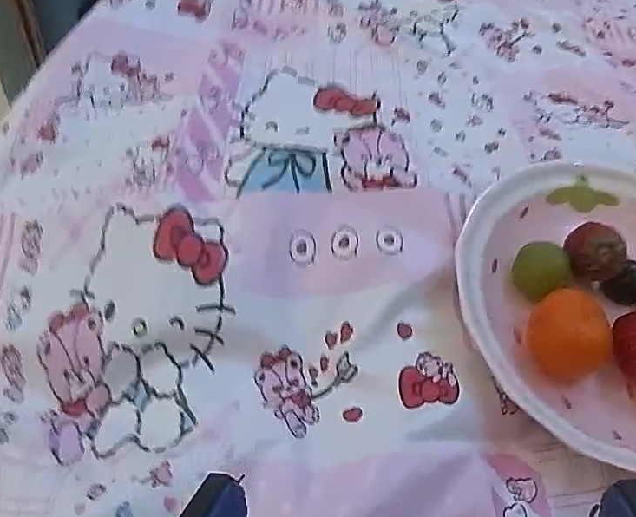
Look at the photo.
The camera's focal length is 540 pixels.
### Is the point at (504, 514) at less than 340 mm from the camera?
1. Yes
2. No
1

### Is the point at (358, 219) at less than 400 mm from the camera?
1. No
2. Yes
2

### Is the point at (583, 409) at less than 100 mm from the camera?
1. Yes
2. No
2

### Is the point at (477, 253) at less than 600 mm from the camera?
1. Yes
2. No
1

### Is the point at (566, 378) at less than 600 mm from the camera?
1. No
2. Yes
2

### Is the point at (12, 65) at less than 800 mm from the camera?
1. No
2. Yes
2

